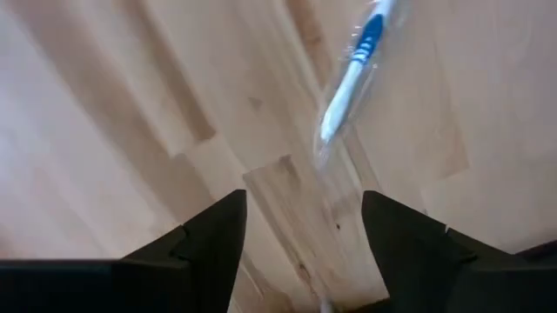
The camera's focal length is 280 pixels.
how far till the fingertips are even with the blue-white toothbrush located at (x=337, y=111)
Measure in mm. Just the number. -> 116
